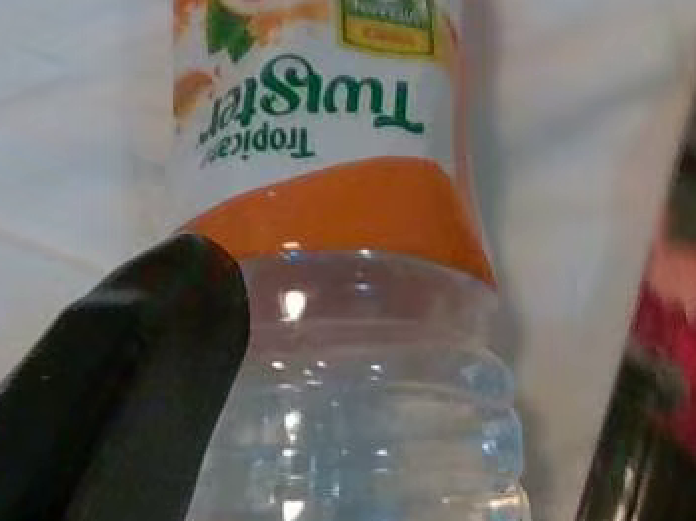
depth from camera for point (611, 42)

Close to 6.7 inches.

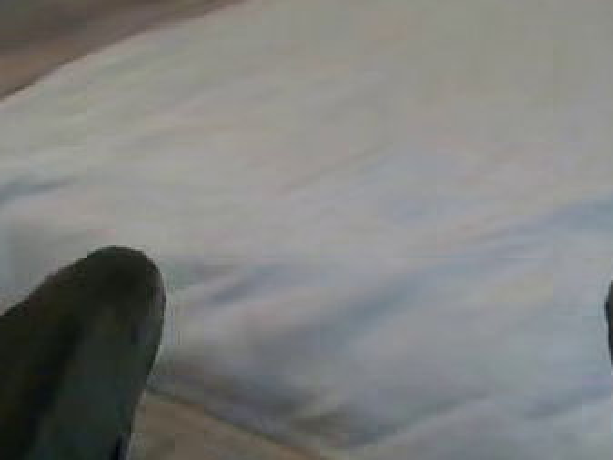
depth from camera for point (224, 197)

Close to 20.5 inches.

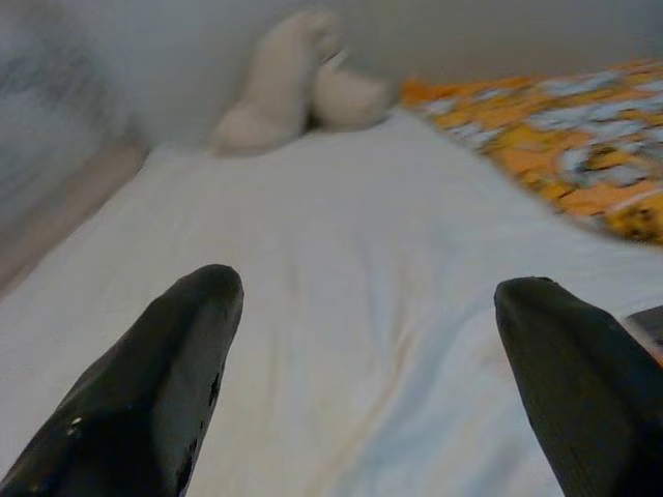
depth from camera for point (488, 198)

Close to 24.7 inches.

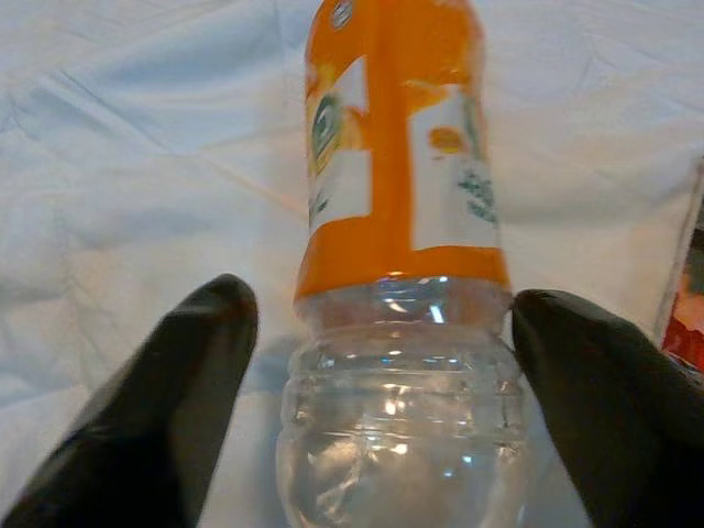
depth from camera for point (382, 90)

Close to 4.2 inches.

